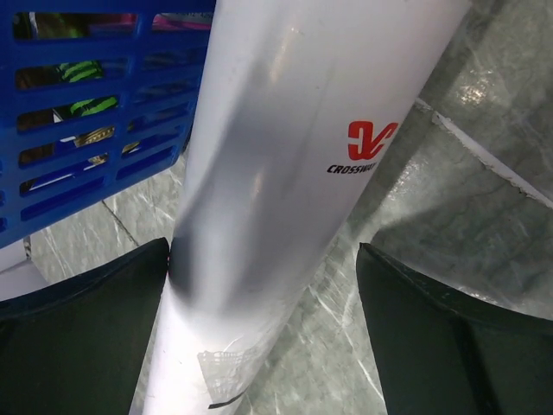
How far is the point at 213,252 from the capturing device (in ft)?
0.38

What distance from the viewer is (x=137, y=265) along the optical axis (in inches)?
4.61

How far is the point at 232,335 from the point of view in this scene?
5.35 inches

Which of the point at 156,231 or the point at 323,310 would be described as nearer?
the point at 323,310

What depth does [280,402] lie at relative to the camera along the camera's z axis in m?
0.24

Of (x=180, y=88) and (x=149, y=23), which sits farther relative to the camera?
(x=180, y=88)

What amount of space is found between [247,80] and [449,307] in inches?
2.96

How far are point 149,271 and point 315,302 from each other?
96 mm

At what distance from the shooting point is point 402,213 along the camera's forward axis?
14.1cm

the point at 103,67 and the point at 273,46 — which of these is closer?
the point at 273,46

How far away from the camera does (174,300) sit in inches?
5.43

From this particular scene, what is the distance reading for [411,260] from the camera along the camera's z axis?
145mm

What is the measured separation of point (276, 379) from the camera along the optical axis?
0.23 m

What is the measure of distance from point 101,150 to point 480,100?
0.478 feet

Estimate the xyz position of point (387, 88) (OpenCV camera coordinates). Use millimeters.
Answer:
(29, -31, 86)

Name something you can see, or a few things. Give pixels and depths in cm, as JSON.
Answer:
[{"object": "long white tube", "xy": [276, 147], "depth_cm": 9.3}]

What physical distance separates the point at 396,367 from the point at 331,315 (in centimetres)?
8.5

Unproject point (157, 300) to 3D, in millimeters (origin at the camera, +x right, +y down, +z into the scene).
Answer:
(-48, 37, 138)
